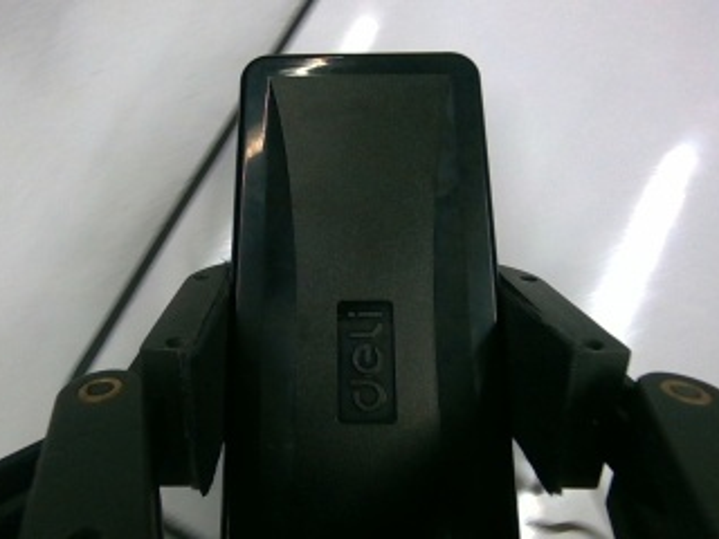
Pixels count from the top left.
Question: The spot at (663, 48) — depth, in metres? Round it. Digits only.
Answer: 0.14

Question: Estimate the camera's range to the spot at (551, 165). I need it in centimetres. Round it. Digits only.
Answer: 13

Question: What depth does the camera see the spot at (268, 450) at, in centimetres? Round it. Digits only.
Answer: 7

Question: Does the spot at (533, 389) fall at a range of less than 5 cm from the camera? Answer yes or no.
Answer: No

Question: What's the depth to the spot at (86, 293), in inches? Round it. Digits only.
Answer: 5

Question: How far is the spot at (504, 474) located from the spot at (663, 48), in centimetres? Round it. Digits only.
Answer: 12

